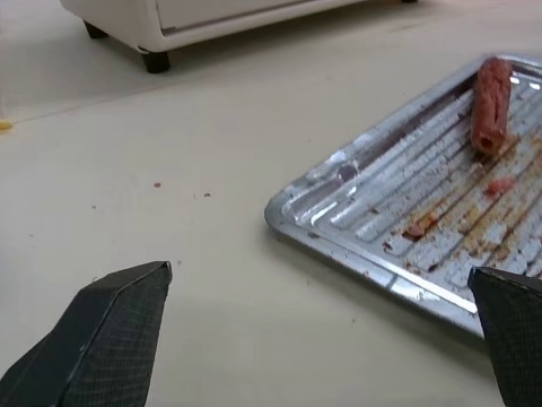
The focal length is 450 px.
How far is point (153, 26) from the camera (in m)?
0.285
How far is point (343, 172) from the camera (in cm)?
19.9
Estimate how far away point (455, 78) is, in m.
0.268
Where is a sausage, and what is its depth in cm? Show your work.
Location: (491, 95)
Edge pixels: (473, 105), (508, 108)
Apparent size = sqrt((508 - 473)**2 + (108 - 105)**2) = 35 px
True size ~ 1.7 cm
Depth = focal length * true size / apparent size = 450 * 1.7 / 35 = 21.9 cm
